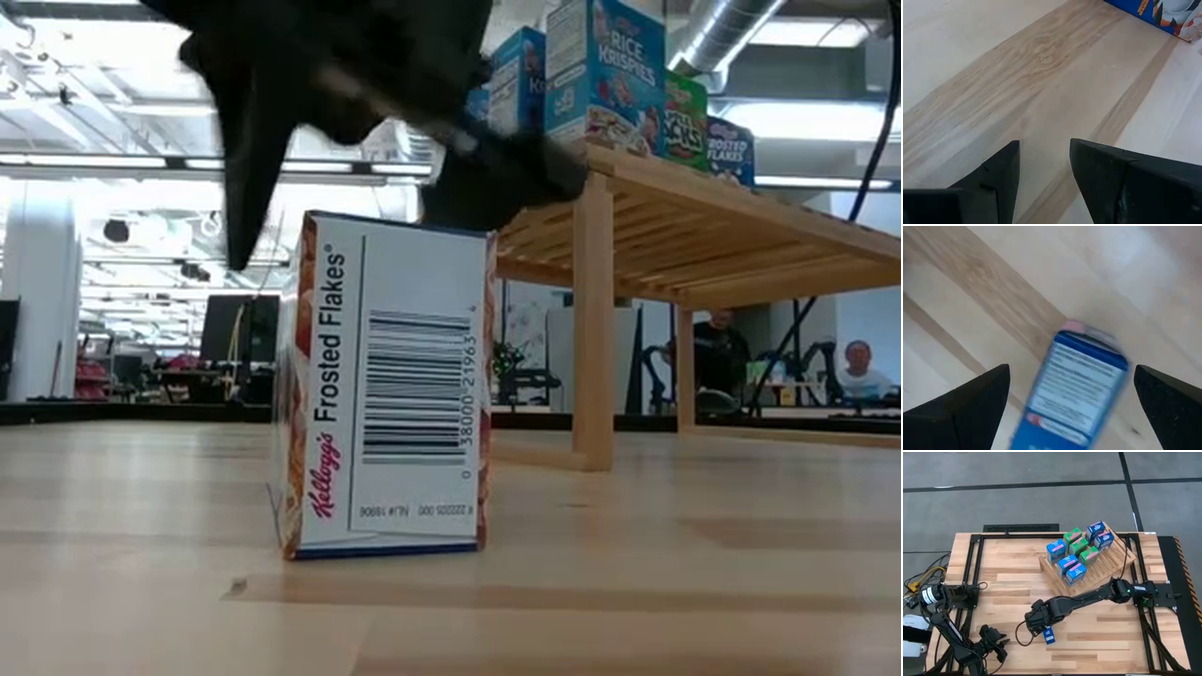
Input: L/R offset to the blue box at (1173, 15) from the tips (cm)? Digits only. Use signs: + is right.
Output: +11.7
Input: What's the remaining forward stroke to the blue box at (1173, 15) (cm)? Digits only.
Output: 9.5
